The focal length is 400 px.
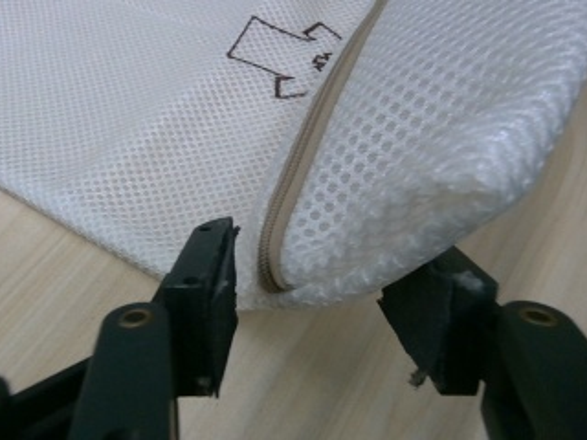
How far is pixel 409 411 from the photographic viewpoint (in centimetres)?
13.7

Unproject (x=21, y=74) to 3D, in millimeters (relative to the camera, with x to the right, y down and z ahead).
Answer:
(-155, -83, 220)

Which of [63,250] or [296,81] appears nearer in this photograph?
[63,250]

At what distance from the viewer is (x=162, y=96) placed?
211mm

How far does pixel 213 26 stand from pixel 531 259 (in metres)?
0.21

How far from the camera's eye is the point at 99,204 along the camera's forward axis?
0.18 m

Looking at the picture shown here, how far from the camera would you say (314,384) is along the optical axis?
14.2 centimetres

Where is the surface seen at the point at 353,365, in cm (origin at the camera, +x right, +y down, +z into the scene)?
(2.1, 5.3, 14.5)

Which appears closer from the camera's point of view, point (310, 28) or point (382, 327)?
point (382, 327)

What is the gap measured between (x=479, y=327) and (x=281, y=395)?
0.09m

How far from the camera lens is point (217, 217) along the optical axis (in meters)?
0.18

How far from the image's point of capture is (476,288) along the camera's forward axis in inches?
2.79

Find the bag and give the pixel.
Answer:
(402, 165)

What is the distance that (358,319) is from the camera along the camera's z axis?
15.3cm

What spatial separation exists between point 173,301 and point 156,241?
0.346 feet

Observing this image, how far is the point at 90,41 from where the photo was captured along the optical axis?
0.764 feet

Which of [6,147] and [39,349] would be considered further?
[6,147]

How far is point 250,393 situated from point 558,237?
137mm
